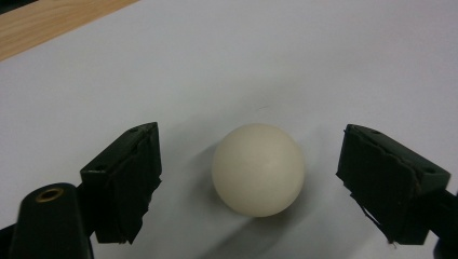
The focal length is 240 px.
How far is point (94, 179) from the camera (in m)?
0.06
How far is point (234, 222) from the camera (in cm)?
11.0
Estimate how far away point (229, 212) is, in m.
0.11
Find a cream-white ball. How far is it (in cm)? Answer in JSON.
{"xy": [258, 171], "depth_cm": 8.6}
